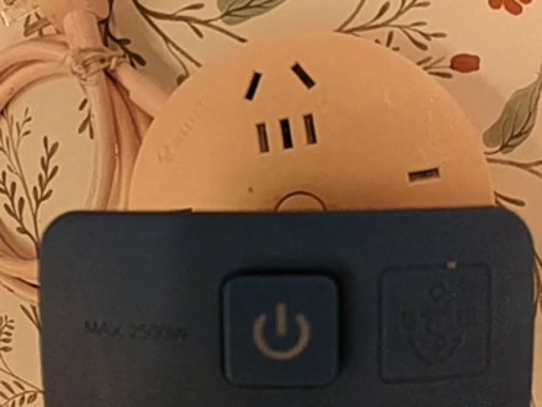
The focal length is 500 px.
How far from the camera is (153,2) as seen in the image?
167 mm

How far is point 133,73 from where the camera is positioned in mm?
153

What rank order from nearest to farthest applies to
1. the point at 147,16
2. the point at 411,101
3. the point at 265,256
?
the point at 265,256, the point at 411,101, the point at 147,16

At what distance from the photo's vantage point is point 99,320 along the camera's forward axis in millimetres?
55

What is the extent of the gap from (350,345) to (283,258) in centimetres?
1.2

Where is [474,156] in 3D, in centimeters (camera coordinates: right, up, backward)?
(5.1, 1.1, -11.8)

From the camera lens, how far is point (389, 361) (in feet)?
0.172

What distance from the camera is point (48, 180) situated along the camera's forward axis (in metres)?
0.181

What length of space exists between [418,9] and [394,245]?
0.388ft

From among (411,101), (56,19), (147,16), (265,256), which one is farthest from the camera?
(147,16)

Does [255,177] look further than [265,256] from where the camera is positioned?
Yes

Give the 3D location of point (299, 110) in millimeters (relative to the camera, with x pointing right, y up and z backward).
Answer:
(7, 24, -129)

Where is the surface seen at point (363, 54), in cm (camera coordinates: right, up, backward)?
(2.4, 3.8, -12.4)

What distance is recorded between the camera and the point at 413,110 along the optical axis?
122 mm

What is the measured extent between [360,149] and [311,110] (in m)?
0.017

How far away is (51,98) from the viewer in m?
0.179

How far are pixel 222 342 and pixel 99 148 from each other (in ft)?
0.387

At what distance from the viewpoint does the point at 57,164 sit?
0.179 metres

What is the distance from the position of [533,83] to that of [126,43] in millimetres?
141

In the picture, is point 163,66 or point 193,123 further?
point 163,66

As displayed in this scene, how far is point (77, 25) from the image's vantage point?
147 millimetres
